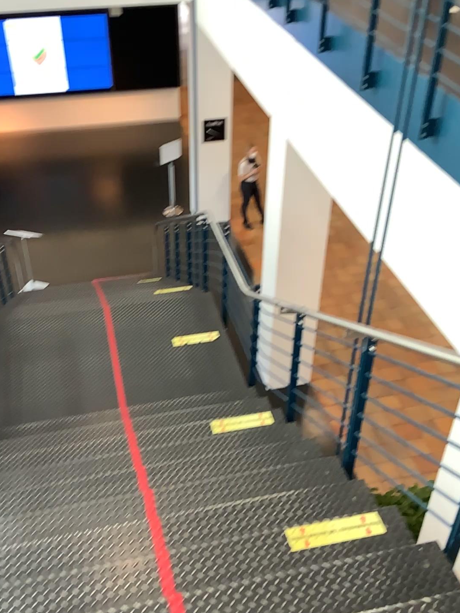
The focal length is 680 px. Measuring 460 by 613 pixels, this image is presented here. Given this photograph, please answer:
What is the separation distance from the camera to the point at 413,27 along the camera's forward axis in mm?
2482

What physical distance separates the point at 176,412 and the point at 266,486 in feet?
5.24

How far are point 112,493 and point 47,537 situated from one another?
1.62 feet

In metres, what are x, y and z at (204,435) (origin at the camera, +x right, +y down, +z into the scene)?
(-0.16, 0.80, 4.26)

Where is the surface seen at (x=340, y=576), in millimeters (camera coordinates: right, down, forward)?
(398, 978, 2507)

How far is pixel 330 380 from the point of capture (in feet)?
13.5

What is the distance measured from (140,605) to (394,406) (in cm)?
134

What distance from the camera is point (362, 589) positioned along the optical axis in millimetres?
2419

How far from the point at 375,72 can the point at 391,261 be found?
1309 mm

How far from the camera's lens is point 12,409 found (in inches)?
194

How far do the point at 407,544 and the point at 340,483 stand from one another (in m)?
0.68

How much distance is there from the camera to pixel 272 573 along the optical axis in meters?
2.56

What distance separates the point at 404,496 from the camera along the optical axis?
115 inches

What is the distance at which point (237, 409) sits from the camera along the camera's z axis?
480cm

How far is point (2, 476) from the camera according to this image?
3.85m

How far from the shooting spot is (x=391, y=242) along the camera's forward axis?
4828 millimetres

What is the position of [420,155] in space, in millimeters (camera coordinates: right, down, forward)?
(1166, -924, 4186)
